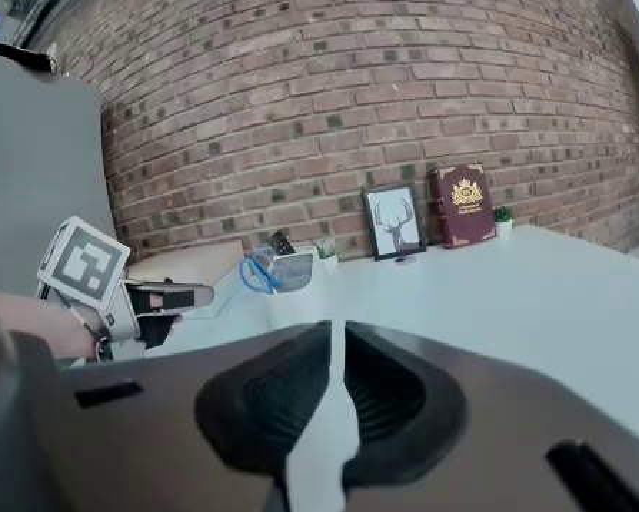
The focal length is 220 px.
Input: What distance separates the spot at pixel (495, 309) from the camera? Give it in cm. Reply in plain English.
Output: The range from the camera to the spot at pixel (495, 309) is 29.3 cm.
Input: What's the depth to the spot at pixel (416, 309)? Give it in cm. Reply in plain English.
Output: The camera sees the spot at pixel (416, 309) at a depth of 36.2 cm.
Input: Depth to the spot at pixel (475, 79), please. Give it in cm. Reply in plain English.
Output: The spot at pixel (475, 79) has a depth from the camera of 43.7 cm.
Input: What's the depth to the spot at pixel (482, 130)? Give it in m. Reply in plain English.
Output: The camera sees the spot at pixel (482, 130) at a depth of 0.494 m.
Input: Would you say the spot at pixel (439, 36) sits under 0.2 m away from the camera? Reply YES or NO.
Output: NO.
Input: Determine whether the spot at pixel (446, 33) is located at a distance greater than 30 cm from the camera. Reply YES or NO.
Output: YES.
